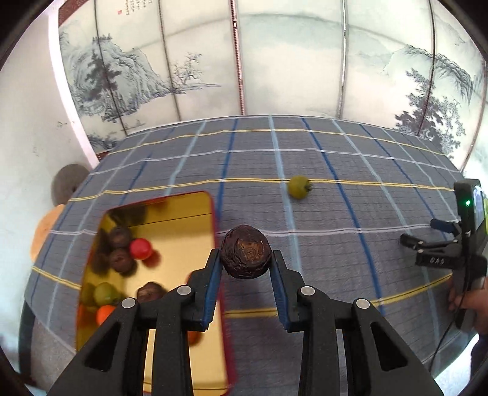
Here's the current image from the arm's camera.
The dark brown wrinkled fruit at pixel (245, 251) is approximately thirty-three millimetres in width.
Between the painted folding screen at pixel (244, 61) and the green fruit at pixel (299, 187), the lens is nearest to the green fruit.
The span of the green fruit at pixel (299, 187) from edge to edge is thirty-seven millimetres.
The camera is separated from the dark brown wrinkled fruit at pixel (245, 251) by one hundred twelve millimetres.
